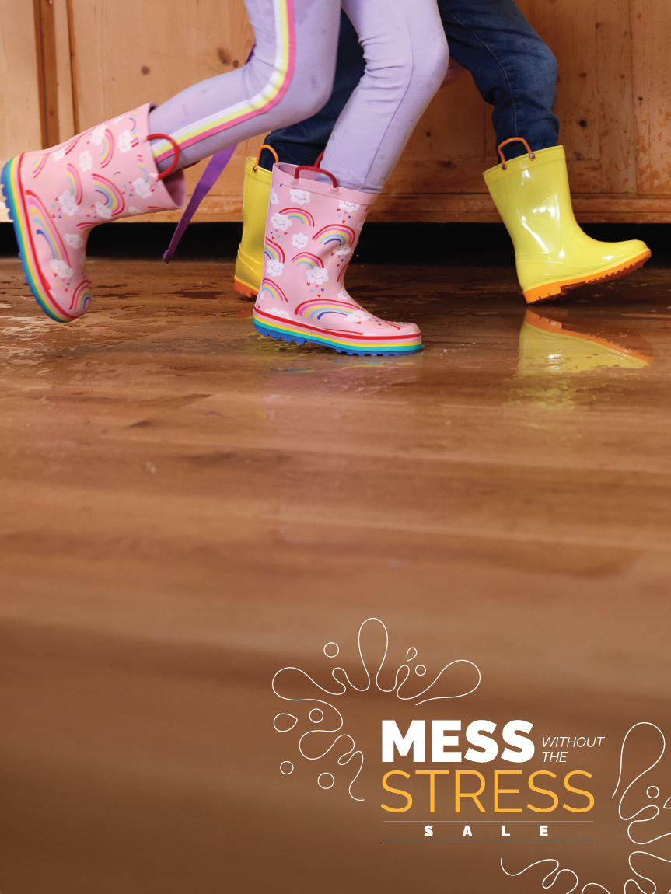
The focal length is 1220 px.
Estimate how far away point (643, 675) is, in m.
0.76
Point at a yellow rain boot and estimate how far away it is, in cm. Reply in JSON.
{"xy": [552, 226], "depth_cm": 153.9}
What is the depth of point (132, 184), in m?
1.23
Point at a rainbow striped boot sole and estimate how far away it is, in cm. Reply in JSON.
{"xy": [334, 337], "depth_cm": 130.0}
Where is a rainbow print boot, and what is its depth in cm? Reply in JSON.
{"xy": [319, 269], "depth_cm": 131.1}
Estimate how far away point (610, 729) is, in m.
0.75
